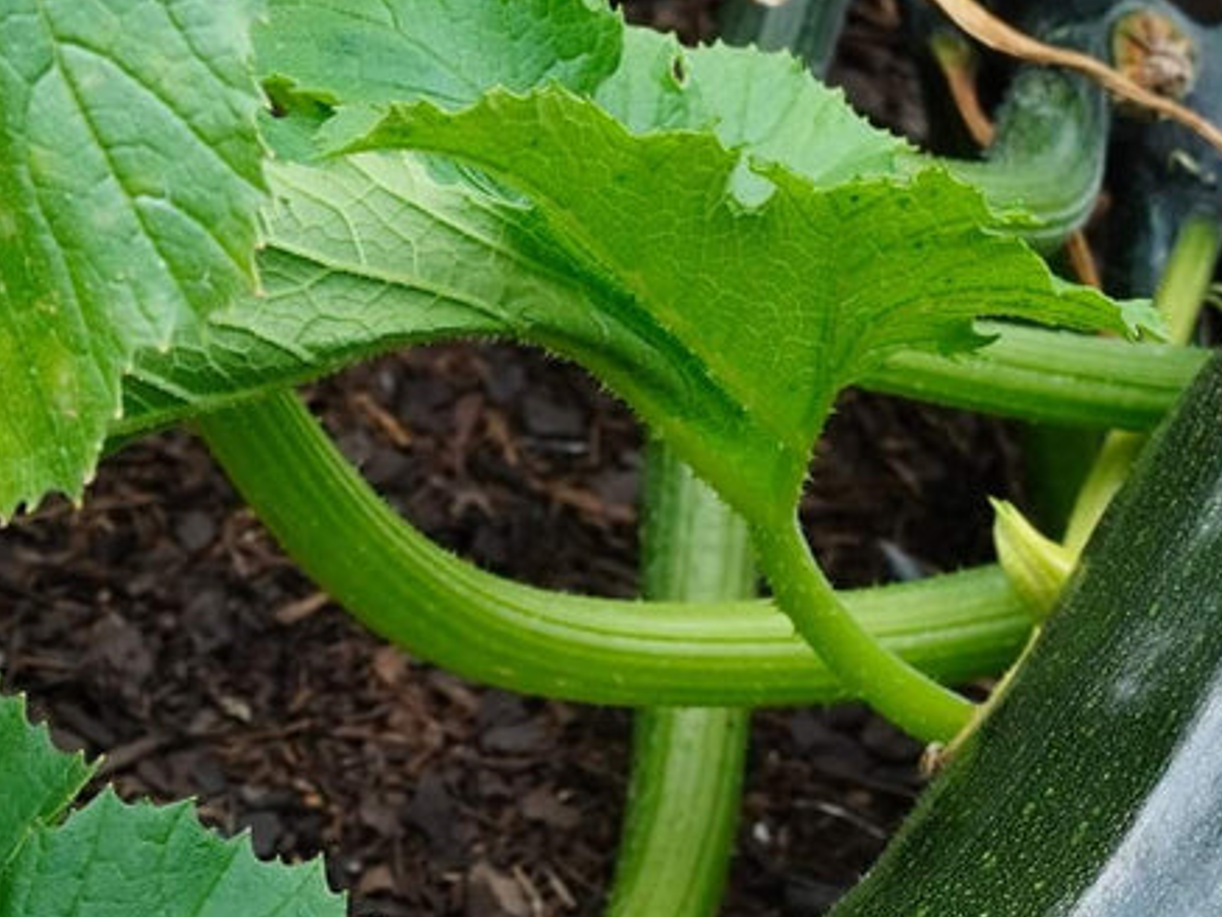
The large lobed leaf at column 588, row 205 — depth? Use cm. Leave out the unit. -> 67.9
